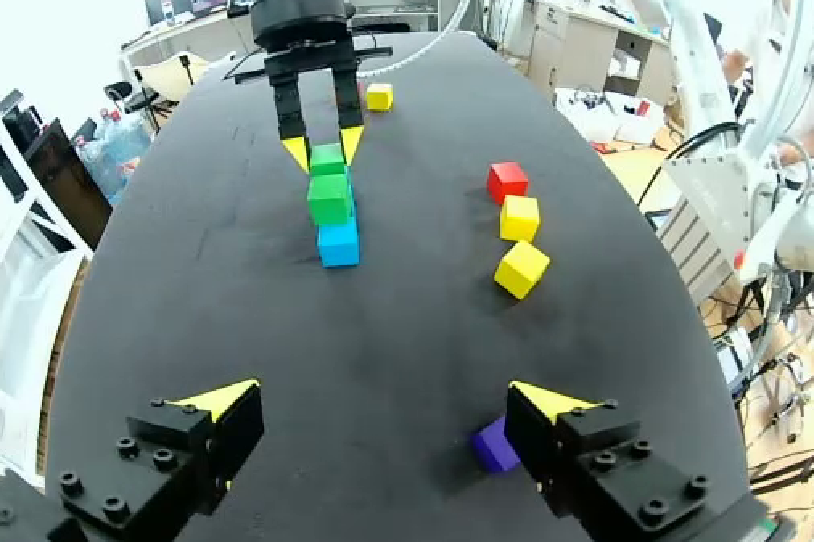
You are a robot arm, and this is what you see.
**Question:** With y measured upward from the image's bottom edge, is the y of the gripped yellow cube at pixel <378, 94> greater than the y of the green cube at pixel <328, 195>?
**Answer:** yes

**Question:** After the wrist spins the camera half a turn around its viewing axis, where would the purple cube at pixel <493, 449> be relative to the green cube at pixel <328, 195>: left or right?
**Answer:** left

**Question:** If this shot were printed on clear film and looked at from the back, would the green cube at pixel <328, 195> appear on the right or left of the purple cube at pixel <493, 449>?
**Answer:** right

